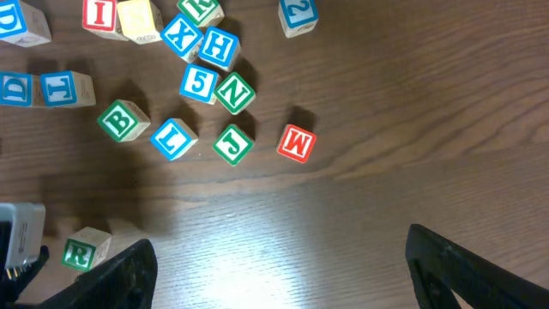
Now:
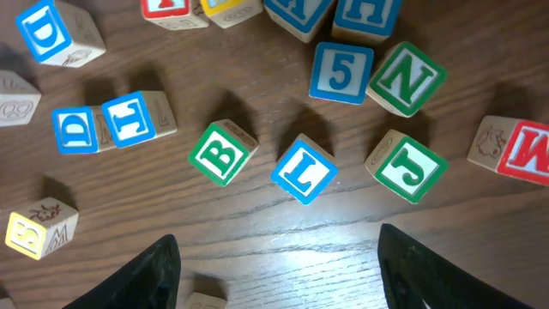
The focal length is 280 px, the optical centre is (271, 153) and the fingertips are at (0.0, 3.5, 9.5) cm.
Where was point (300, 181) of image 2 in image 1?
[168, 144]
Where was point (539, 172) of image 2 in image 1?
[298, 154]
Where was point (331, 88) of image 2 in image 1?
[192, 90]
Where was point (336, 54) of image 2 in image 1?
[197, 71]
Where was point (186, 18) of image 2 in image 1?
[112, 33]
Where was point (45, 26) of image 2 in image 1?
[9, 16]
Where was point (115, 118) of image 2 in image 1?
[49, 86]
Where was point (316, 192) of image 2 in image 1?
[177, 153]
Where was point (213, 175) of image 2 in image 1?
[112, 133]
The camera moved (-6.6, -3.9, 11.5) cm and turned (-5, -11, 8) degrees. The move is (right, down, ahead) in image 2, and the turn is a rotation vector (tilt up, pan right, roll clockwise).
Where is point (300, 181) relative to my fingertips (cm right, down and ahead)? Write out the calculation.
In image 1: (168, 144)
Lens distortion: small
Without the rotation = (168, 144) rotated by (5, 11, -8) degrees = (223, 131)
Disparity in x = 223 − 300 = -77 px
Pixels from centre = 223 − 271 = -48 px
Depth = (focal length × move right − pixels from centre × move ahead) / disparity = (280 × (-6.6) − (-48) × 11.5) / (-77) = (-1848 − (-552)) / (-77) = -1296 / (-77) = 16.8 cm
Right of the camera = (x − centre x) × depth / focal length = (300 − 271) × 16.8 / 280 = 1.7 cm
Down from the camera = (y − centre y) × depth / focal length = (181 − 153) × 16.8 / 280 = 1.7 cm
Offset = (right, down, depth) − fingertips = (1.7, 1.7, 16.8) − (0.0, 3.5, 9.5) = (1.7, -1.8, 7.3) cm
Would the fingertips close on that exact spot? no
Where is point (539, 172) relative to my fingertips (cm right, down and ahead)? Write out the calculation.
In image 1: (298, 154)
Lens distortion: small
Without the rotation = (298, 154) rotated by (5, 11, -8) degrees = (352, 121)
Disparity in x = 352 − 539 = -187 px
Pixels from centre = 352 − 271 = 81 px
Depth = (focal length × move right − pixels from centre × move ahead) / disparity = (280 × (-6.6) − 81 × 11.5) / (-187) = (-1848 − 931.5) / (-187) = -2779.5 / (-187) = 14.9 cm
Right of the camera ≈ 14.5 cm
Down from the camera ≈ 1.1 cm
Offset = (right, down, depth) − fingertips = (14.5, 1.1, 14.9) − (0.0, 3.5, 9.5) = (14.5, -2.4, 5.4) cm
Would the fingertips close on that exact spot? no
